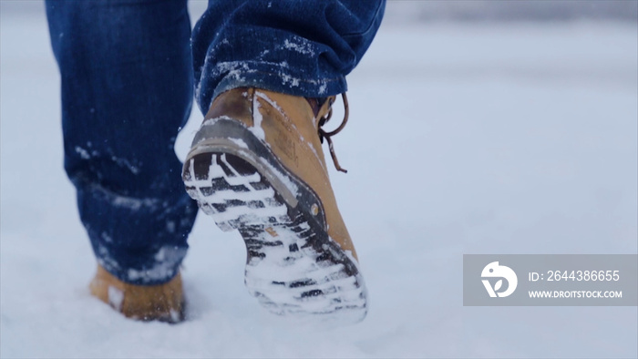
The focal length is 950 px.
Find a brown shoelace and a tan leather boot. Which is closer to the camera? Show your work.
Brown shoelace: pixel (335, 130), depth ≈ 108.4 cm
Tan leather boot: pixel (277, 201), depth ≈ 88.0 cm
Compare the depths: 88.0 < 108.4
Answer: tan leather boot
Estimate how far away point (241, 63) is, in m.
0.93
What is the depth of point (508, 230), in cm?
133.6
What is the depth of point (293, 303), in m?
0.99
